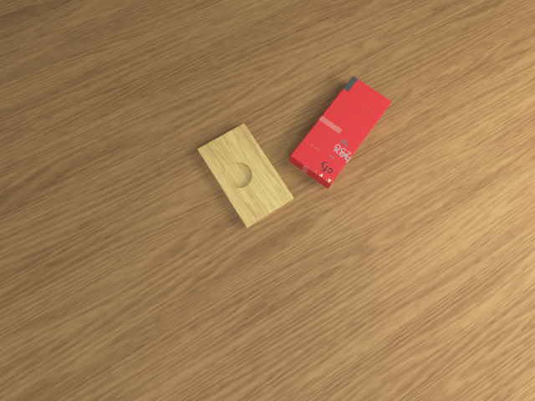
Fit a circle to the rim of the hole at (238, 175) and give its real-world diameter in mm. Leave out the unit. 38
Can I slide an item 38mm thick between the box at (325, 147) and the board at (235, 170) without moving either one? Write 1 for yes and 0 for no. 0
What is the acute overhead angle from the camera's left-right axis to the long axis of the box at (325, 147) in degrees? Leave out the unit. 53
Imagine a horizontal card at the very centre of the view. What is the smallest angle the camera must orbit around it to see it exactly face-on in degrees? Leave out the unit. 15
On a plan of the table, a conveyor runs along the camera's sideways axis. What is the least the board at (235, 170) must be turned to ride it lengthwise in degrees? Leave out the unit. 57
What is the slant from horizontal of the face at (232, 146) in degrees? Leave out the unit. 0
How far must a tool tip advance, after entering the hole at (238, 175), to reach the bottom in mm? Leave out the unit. 6
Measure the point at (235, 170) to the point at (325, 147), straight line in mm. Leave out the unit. 131
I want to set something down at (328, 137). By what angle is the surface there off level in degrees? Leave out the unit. 0
